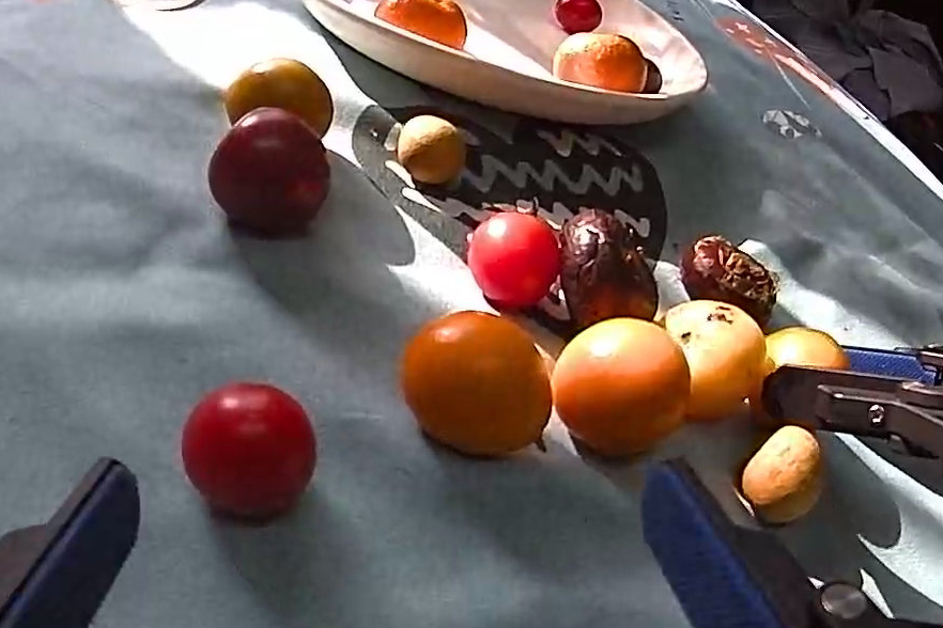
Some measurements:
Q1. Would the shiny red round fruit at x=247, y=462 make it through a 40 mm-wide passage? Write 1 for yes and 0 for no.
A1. 1

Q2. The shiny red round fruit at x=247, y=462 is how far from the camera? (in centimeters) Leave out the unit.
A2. 12.9

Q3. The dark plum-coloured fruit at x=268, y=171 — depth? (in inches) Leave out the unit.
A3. 7.7

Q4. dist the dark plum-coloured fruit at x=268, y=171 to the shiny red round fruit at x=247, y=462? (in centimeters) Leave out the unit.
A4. 9.7

